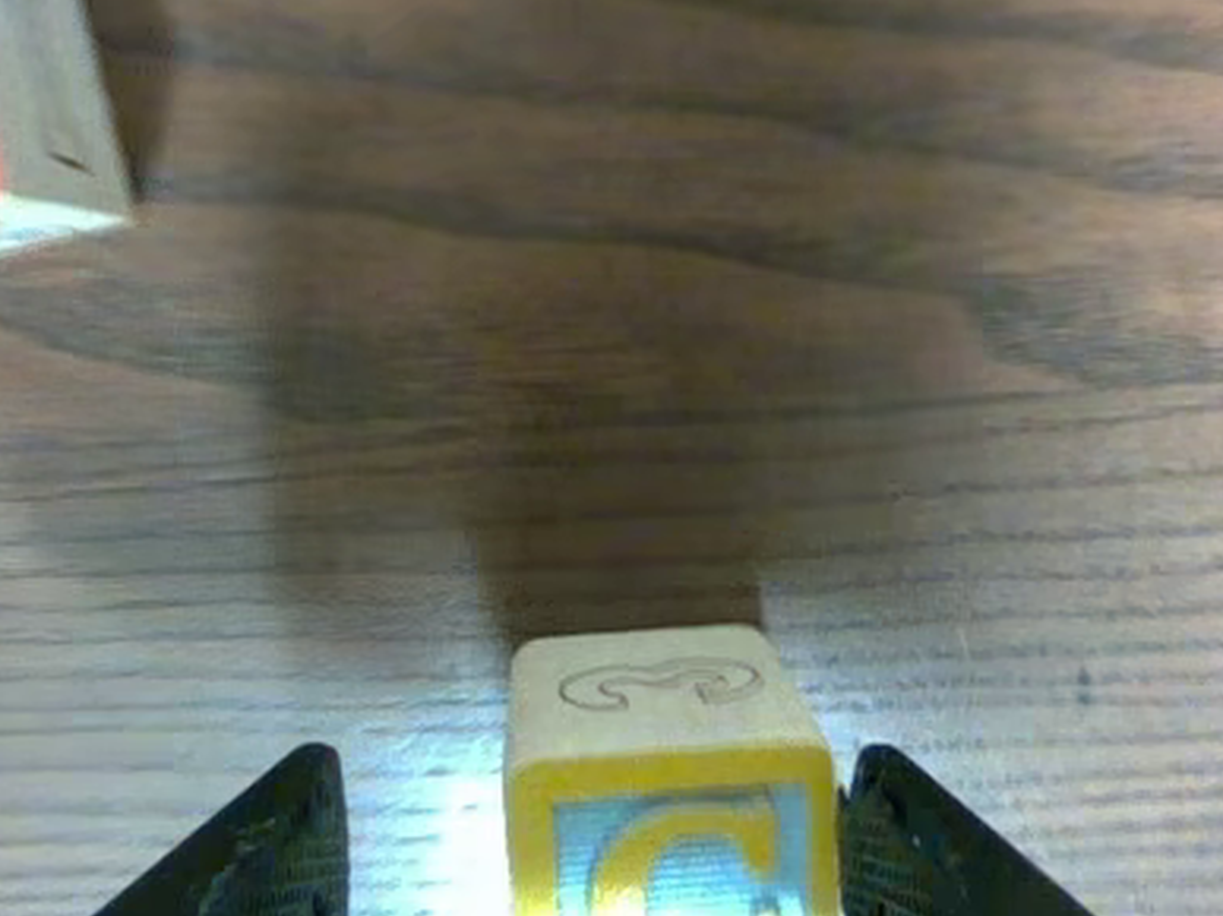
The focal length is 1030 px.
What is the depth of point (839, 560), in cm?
11.8
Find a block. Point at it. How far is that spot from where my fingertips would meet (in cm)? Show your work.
Where the fingertips would meet: at (575, 807), depth ≈ 9.5 cm
Block: at (674, 778), depth ≈ 8.8 cm
Forward = object depth - fingertip depth = 8.8 - 9.5 = -0.7 cm
Right of the fingertips ≈ 0.9 cm
Down from the fingertips ≈ -0.5 cm
Straight-line distance = sqrt(forward^2 + right^2 + down^2) = sqrt((-0.7)^2 + 0.9^2 + (-0.5)^2) = 1.2 cm
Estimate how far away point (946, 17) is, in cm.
11.0
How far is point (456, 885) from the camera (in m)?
0.123
